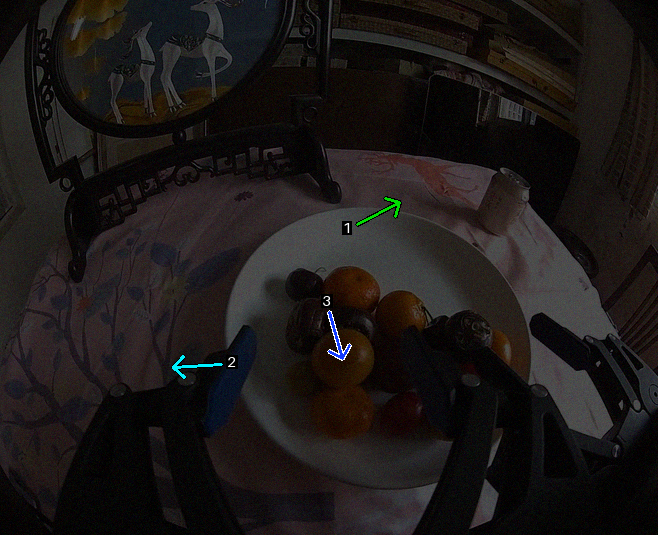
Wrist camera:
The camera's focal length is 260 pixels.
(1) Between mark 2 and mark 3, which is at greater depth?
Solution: mark 2
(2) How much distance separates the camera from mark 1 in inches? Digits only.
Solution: 13.8
